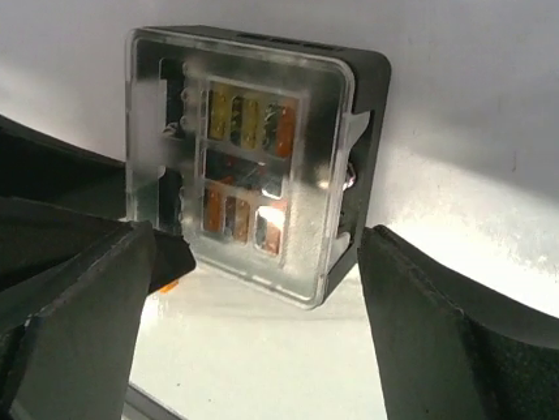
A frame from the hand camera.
distance from camera to the spot at pixel (110, 283) in cm? Tell me briefly.
Maybe 10.6 cm.
distance from camera to the spot at pixel (72, 298) in cm? Tell me briefly.
Maybe 8.8 cm.
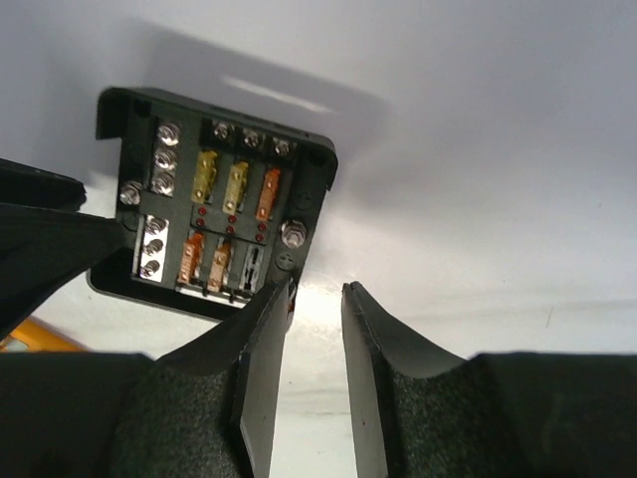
distance from camera to the spot at pixel (451, 194) in cm? Tell me briefly.
Maybe 17.9 cm.
distance from camera to the spot at pixel (361, 114) in cm? Tell me briefly.
Maybe 16.7 cm.
